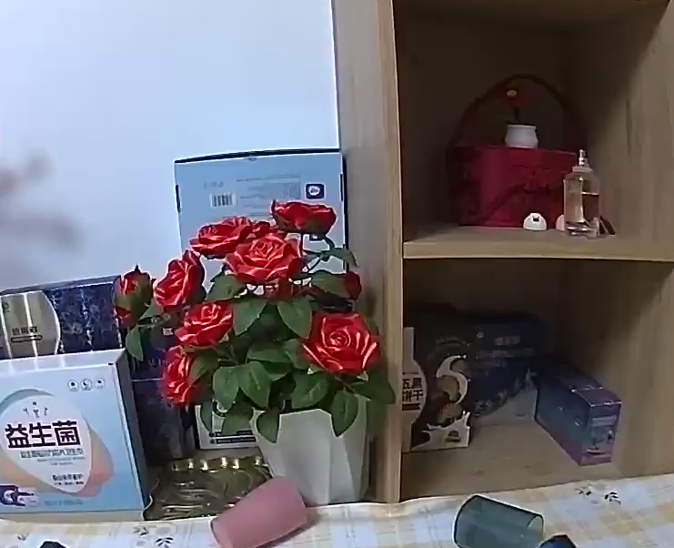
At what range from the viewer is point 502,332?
972 millimetres

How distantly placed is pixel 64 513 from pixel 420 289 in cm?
72.1

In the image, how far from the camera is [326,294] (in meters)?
0.623

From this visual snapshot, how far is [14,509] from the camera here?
0.714 meters

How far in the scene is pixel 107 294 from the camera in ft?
2.628

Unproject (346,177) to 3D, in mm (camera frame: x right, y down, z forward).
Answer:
(16, -158, 911)

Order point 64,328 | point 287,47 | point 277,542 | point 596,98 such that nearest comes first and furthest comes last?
point 277,542 → point 64,328 → point 596,98 → point 287,47

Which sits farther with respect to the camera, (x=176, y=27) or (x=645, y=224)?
(x=176, y=27)

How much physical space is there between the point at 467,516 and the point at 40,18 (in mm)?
1086

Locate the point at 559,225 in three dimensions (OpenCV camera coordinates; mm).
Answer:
(343, -86, 822)

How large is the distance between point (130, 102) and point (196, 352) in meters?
0.544

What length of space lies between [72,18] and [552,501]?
113.7cm

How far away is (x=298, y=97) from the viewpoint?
0.960 metres

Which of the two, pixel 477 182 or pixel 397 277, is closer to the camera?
pixel 397 277

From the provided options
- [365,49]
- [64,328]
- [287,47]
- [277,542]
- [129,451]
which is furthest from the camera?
[287,47]

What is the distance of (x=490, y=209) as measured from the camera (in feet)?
2.831

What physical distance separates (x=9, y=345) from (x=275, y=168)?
51.5 cm

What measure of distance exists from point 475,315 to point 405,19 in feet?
1.790

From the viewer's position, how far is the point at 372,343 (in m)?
0.592

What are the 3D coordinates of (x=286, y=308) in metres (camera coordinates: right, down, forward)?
(-0.052, 0.034, 0.569)

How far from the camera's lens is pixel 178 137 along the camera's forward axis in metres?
0.947

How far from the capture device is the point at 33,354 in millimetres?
794

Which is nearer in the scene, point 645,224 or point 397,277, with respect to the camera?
point 397,277
